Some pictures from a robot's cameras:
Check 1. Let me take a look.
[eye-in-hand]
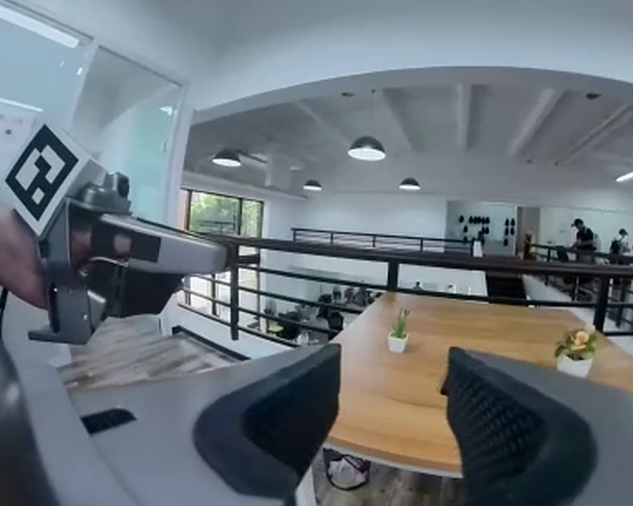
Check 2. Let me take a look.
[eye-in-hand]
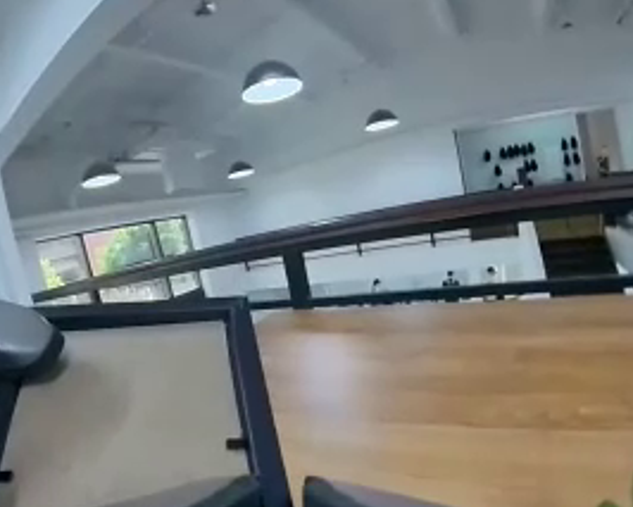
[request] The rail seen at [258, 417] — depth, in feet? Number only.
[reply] 0.4
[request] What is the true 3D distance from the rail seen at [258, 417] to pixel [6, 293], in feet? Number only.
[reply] 8.5
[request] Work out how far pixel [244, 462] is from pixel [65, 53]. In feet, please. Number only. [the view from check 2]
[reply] 6.8
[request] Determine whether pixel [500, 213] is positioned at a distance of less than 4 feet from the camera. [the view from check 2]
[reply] Yes.
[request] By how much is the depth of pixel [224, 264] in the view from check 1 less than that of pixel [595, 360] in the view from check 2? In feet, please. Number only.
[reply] 0.7
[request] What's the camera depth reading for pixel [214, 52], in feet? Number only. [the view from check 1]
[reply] 7.0
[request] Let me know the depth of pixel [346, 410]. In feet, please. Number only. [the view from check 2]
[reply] 1.4
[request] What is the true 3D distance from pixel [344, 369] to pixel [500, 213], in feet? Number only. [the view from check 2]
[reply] 1.8
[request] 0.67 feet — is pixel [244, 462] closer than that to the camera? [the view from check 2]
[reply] Yes.
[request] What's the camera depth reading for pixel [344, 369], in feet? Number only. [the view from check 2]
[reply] 1.8
